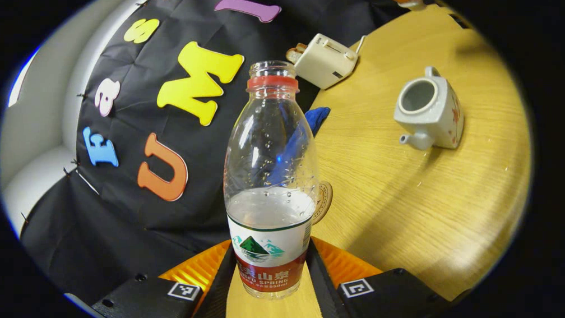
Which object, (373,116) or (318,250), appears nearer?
(318,250)

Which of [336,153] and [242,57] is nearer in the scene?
[336,153]

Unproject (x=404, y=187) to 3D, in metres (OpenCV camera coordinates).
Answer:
(0.151, 0.037, 0.181)

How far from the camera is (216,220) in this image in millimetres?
698

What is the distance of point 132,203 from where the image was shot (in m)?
0.626

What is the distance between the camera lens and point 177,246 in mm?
657

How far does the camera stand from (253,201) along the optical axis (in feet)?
0.304

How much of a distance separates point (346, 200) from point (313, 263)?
0.599 feet

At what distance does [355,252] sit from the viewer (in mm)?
185

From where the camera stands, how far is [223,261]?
0.098 meters

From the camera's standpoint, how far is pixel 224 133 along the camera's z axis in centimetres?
60.9

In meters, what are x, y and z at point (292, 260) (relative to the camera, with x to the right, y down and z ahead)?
(0.008, 0.078, 0.104)

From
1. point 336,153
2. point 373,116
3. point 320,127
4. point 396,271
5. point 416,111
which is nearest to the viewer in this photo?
point 396,271

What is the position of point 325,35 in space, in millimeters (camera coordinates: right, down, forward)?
(191, -588, 565)

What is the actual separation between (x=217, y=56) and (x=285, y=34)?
11.19 inches

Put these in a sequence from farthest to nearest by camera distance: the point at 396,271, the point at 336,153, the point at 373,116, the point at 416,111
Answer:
the point at 336,153 → the point at 373,116 → the point at 416,111 → the point at 396,271

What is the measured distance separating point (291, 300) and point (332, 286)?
9.42 inches

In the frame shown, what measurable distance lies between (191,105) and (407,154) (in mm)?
660

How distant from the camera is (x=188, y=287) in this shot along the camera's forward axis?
57mm

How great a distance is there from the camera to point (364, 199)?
23.6cm

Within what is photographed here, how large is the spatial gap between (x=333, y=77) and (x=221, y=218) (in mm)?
746

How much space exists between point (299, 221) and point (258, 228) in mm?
25

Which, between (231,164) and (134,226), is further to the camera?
(134,226)
